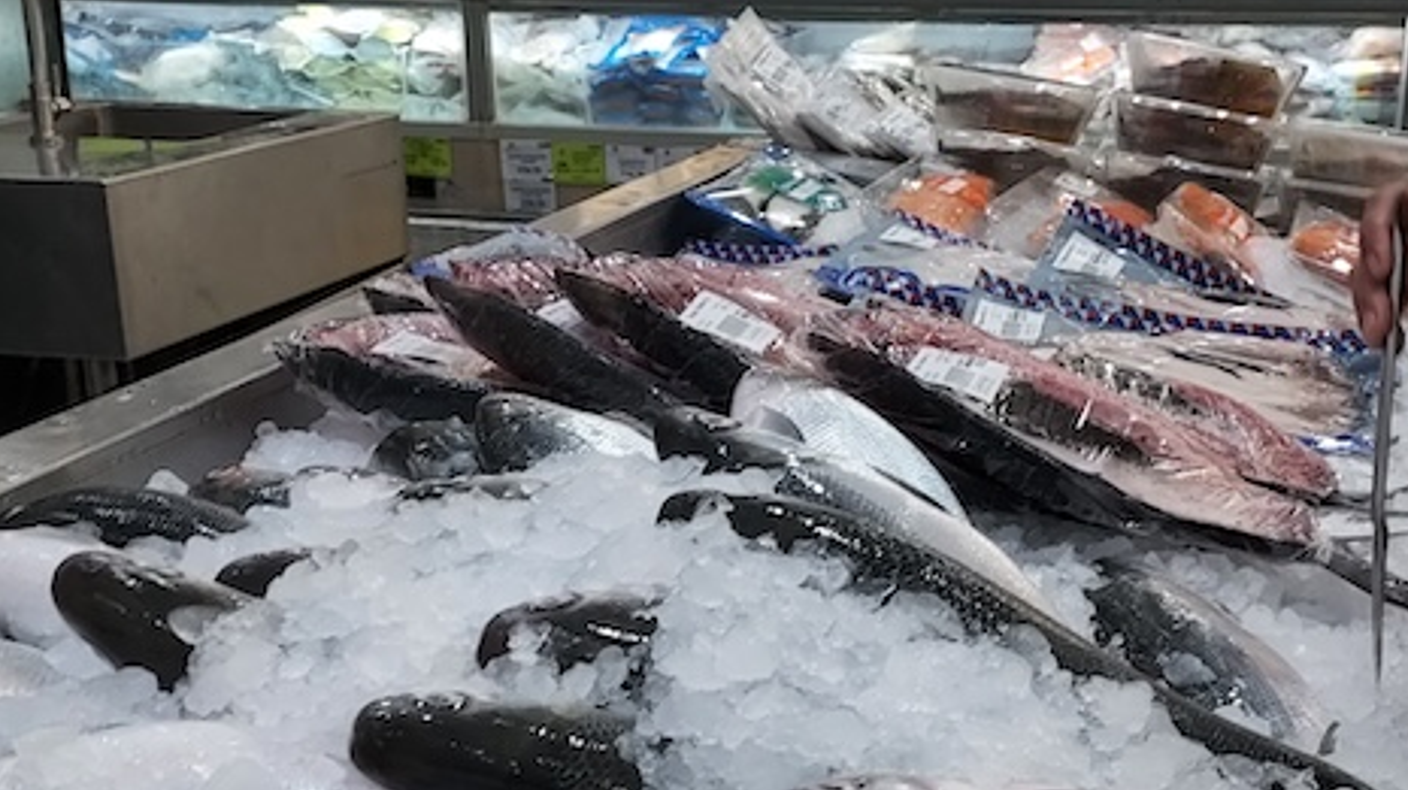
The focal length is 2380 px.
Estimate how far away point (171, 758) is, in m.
1.174
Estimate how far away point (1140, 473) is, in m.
1.763
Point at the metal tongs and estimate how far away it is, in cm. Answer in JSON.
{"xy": [1385, 473], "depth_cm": 142.1}
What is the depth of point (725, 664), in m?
1.193
